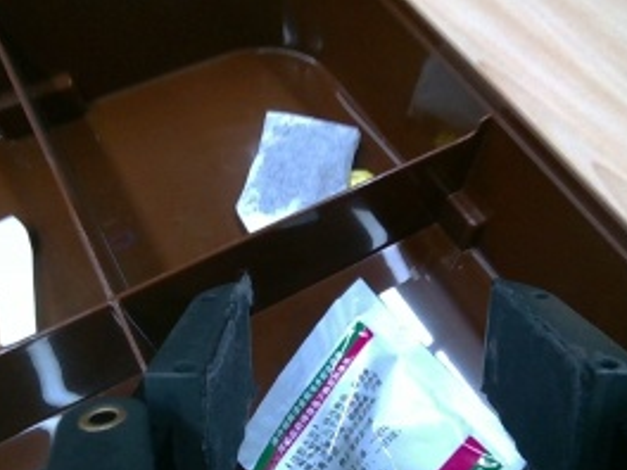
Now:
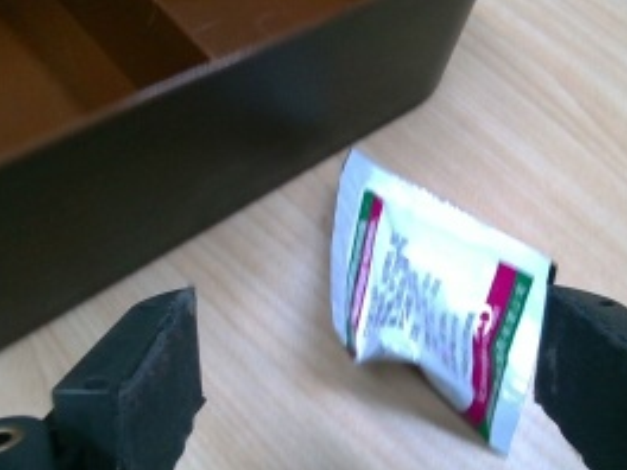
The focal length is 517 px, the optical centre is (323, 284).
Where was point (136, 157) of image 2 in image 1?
moved
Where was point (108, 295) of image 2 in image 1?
out of view
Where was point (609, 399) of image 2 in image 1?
on the gripper
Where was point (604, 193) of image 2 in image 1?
out of view
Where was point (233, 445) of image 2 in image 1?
out of view
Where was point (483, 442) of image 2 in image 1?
out of view
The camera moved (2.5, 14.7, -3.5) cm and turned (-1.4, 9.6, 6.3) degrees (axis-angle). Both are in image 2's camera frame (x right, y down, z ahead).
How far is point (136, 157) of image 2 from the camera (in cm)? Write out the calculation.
Same point in image 1: it moved, so can't triangulate
Depth ≈ 11.6 cm
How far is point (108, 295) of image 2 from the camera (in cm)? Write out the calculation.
Same point in image 1: out of view, so can't triangulate
Depth ≈ 15.1 cm
